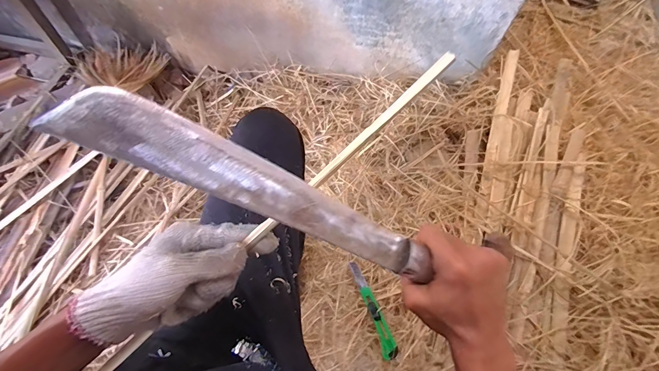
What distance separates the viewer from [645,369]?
647 mm

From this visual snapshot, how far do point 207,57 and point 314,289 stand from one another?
2.569ft

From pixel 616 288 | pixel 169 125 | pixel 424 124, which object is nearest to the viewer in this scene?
pixel 169 125

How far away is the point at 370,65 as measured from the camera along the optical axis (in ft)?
3.153

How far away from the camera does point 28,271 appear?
2.652 feet

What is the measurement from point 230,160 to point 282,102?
809 millimetres

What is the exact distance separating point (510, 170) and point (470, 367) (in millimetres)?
641

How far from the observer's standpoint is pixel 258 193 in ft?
0.747

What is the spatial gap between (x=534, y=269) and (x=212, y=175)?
732mm

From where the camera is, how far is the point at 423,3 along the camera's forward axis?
0.769 m

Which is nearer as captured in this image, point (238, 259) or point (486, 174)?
point (238, 259)

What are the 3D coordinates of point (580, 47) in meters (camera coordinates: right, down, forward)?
(0.885, -0.485, 1.184)

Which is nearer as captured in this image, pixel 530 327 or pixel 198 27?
pixel 530 327

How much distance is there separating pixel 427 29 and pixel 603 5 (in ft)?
3.159

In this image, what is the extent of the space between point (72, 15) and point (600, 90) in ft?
5.202

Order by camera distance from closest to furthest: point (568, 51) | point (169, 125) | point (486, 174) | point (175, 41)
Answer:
point (169, 125) → point (486, 174) → point (175, 41) → point (568, 51)

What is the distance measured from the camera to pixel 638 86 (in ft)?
3.284

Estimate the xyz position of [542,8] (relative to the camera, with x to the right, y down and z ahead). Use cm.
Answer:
(79.5, -66.1, 125.3)

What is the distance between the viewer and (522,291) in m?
0.689

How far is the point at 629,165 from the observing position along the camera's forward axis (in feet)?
2.473

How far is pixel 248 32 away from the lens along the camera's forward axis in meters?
0.916

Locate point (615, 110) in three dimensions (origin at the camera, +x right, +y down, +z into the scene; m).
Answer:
(0.780, -0.204, 0.917)

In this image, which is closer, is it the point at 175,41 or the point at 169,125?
the point at 169,125
